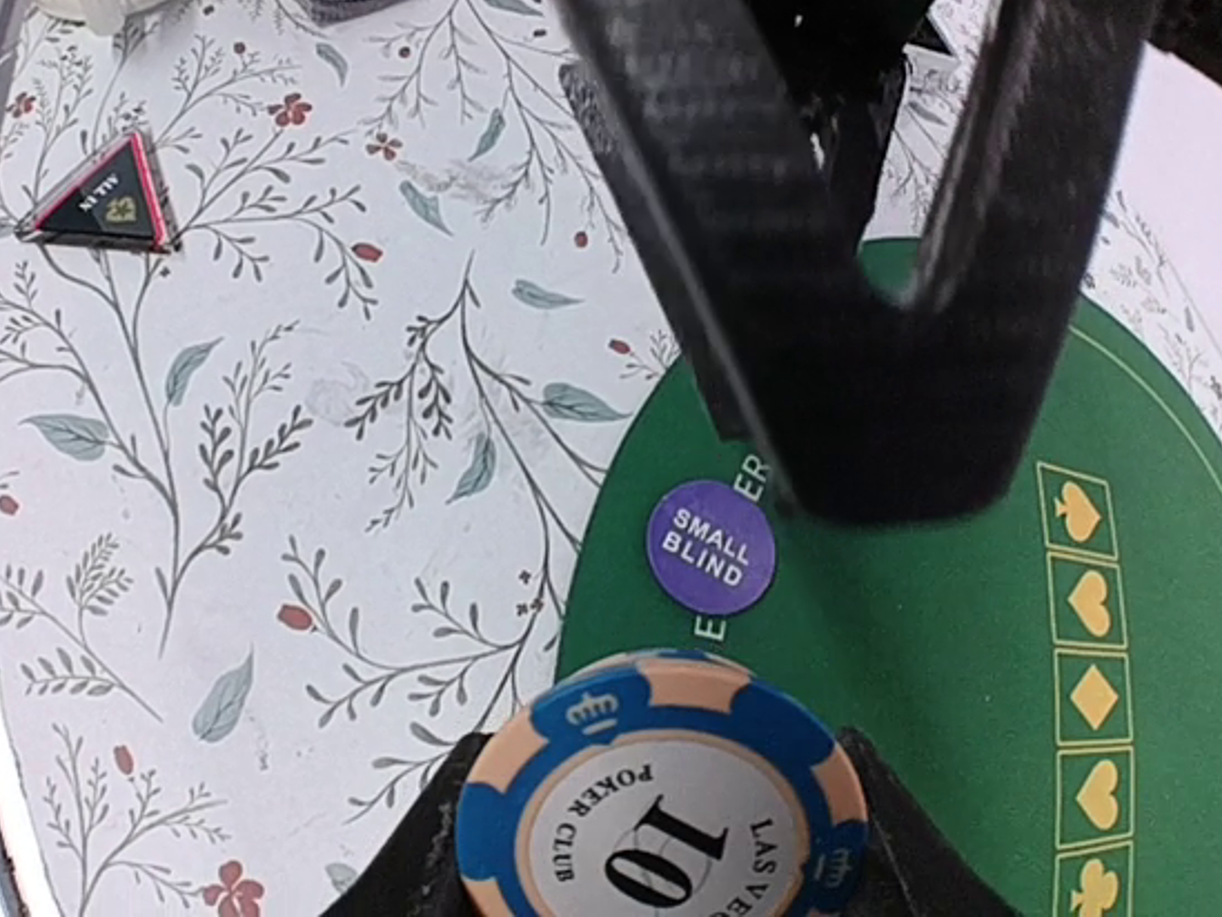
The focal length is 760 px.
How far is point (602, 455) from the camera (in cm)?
25.8
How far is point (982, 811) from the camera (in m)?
0.238
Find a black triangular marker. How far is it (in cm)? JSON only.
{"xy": [107, 205], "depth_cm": 22.4}
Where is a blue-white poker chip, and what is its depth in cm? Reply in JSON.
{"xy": [662, 784], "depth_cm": 6.2}
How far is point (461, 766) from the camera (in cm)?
8.1
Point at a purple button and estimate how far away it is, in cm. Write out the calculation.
Position in the image: (706, 537)
Edge pixels: (662, 499), (759, 597)
Size in the image = sqrt((759 - 662)^2 + (597 - 499)^2) = 138 px
Real size: about 4.7 cm
Distance = focal length * real size / size in the image = 760 * 4.7 / 138 = 25.9 cm
